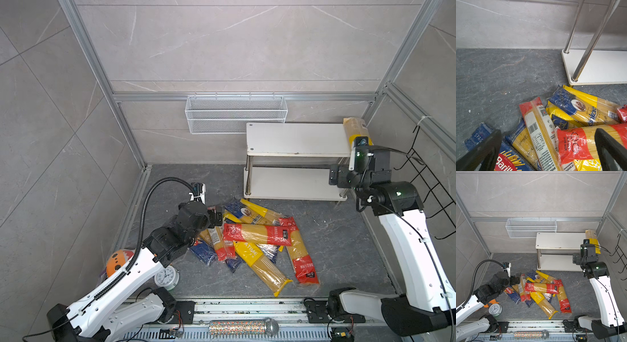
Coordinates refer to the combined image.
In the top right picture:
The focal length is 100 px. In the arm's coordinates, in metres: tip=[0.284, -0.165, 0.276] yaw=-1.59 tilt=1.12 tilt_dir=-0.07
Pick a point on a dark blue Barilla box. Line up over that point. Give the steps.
Dark blue Barilla box: at (507, 161)
Where the gripper would land: (539, 151)
Error right in the image ~ -0.082 m
Error up in the image ~ -0.020 m
Image right, in the arm's axes = (cos(yaw), sin(yaw)) = (cos(-1.59), sin(-1.59)) = (-0.019, -1.000)
Image up, in the arm's axes = (-sin(yaw), cos(yaw)) = (1.000, -0.019)
Move = error right * image right + error up * image up = -0.082 * (-0.019, -1.000) + (-0.020) * (1.000, -0.019) = (-0.018, 0.082) m
New position = tip + move = (0.284, -0.165) + (-0.018, 0.082) = (0.266, -0.083) m
Distance to move = sqrt((-0.018)**2 + 0.082**2) = 0.084 m
Lined up before moving (within 0.02 m)? 0.084 >= 0.02, so no
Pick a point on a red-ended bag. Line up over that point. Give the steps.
Red-ended bag: at (589, 140)
Where the gripper would land: (539, 151)
Error right in the image ~ 0.134 m
Error up in the image ~ 0.021 m
Image right, in the arm's axes = (cos(yaw), sin(yaw)) = (cos(-1.59), sin(-1.59)) = (-0.019, -1.000)
Image up, in the arm's axes = (-sin(yaw), cos(yaw)) = (1.000, -0.019)
Move = error right * image right + error up * image up = 0.134 * (-0.019, -1.000) + 0.021 * (1.000, -0.019) = (0.018, -0.134) m
New position = tip + move = (0.284, -0.165) + (0.018, -0.134) = (0.302, -0.299) m
Distance to move = sqrt(0.018**2 + (-0.134)**2) = 0.135 m
Lined up before moving (within 0.02 m)? 0.135 >= 0.02, so no
